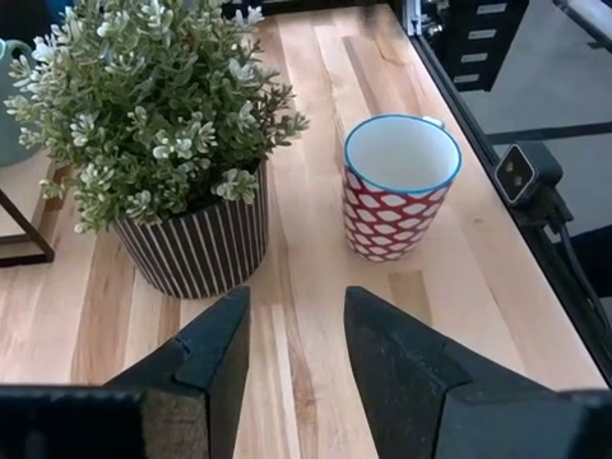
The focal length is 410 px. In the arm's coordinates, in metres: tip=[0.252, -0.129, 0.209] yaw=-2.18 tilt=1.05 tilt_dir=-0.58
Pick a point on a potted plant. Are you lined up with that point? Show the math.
Potted plant: at (151, 102)
Spot straight below the gripper: below the image
Gap right in the image ≈ -0.076 m
Gap up in the image ≈ 0.148 m
Image right, in the arm's axes = (cos(yaw), sin(yaw)) = (cos(-2.18), sin(-2.18)) = (-0.572, -0.820)
Image up, in the arm's axes = (-sin(yaw), cos(yaw)) = (0.820, -0.572)
Move = gap right * image right + gap up * image up = -0.076 * (-0.572, -0.820) + 0.148 * (0.820, -0.572) = (0.165, -0.022) m
New position = tip + move = (0.252, -0.129) + (0.165, -0.022) = (0.417, -0.151) m
Length of the move = sqrt(0.165^2 + (-0.022)^2) = 0.166 m
Lined up (within 0.02 m)? 0.166 >= 0.02, so no
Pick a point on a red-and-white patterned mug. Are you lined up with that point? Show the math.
Red-and-white patterned mug: at (403, 153)
Spot straight below the gripper: below the image
Gap right in the image ≈ 0.095 m
Gap up in the image ≈ 0.210 m
Image right, in the arm's axes = (cos(yaw), sin(yaw)) = (cos(-2.18), sin(-2.18)) = (-0.572, -0.820)
Image up, in the arm's axes = (-sin(yaw), cos(yaw)) = (0.820, -0.572)
Move = gap right * image right + gap up * image up = 0.095 * (-0.572, -0.820) + 0.210 * (0.820, -0.572) = (0.118, -0.198) m
New position = tip + move = (0.252, -0.129) + (0.118, -0.198) = (0.370, -0.327) m
Length of the move = sqrt(0.118^2 + (-0.198)^2) = 0.230 m
Lined up (within 0.02 m)? 0.230 >= 0.02, so no
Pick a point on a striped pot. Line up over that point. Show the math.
Striped pot: at (199, 253)
Spot straight below the gripper: below the image
Gap right in the image ≈ -0.068 m
Gap up in the image ≈ 0.131 m
Image right, in the arm's axes = (cos(yaw), sin(yaw)) = (cos(-2.18), sin(-2.18)) = (-0.572, -0.820)
Image up, in the arm's axes = (-sin(yaw), cos(yaw)) = (0.820, -0.572)
Move = gap right * image right + gap up * image up = -0.068 * (-0.572, -0.820) + 0.131 * (0.820, -0.572) = (0.146, -0.019) m
New position = tip + move = (0.252, -0.129) + (0.146, -0.019) = (0.398, -0.148) m
Length of the move = sqrt(0.146^2 + (-0.019)^2) = 0.147 m
Lined up before the move (within 0.02 m)? 0.147 >= 0.02, so no
